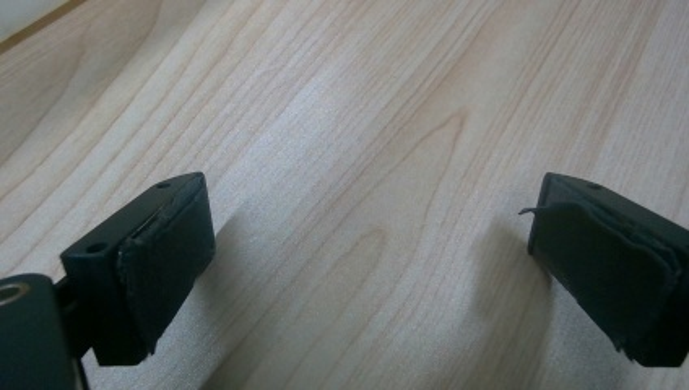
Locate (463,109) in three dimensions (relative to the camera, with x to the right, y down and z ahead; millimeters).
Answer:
(40, -28, 115)

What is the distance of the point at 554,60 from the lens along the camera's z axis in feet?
0.41

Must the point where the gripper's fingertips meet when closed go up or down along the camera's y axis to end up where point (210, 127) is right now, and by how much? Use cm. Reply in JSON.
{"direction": "up", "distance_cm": 2.8}

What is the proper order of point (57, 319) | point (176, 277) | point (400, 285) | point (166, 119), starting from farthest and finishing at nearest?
point (166, 119) → point (400, 285) → point (176, 277) → point (57, 319)

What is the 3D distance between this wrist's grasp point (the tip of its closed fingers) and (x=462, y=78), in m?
0.06

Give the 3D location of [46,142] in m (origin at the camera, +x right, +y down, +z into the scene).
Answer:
(-0.093, -0.016, 0.110)

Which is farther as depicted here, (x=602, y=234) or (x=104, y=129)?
(x=104, y=129)

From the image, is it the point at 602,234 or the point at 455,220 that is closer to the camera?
the point at 602,234

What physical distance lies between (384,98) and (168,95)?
0.238 ft

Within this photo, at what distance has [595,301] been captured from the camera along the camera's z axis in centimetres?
7.1

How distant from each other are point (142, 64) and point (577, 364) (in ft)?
0.52

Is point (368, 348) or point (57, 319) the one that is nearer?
point (57, 319)

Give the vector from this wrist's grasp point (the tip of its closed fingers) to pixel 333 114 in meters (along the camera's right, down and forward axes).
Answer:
(-0.014, -0.033, 0.002)

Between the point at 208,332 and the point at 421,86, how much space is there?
0.10 metres

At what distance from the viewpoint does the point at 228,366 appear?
0.09 metres

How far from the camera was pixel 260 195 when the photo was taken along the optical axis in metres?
0.10

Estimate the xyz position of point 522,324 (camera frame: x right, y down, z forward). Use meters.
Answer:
(0.046, 0.033, 0.089)

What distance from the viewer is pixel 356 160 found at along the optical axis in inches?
4.24

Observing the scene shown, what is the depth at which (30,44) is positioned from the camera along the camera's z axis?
0.413 feet

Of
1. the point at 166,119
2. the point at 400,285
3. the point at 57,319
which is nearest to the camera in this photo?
the point at 57,319

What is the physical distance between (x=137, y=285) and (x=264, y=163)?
5.4 centimetres

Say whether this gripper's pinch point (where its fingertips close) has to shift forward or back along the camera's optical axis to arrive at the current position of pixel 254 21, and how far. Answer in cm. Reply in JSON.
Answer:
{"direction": "forward", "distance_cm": 1.9}

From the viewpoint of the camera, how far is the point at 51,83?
0.12 m

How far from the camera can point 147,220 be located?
6.6cm

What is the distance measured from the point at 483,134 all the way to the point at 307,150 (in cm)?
5.6

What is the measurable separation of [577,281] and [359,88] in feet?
0.27

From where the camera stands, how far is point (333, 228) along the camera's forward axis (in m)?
0.10
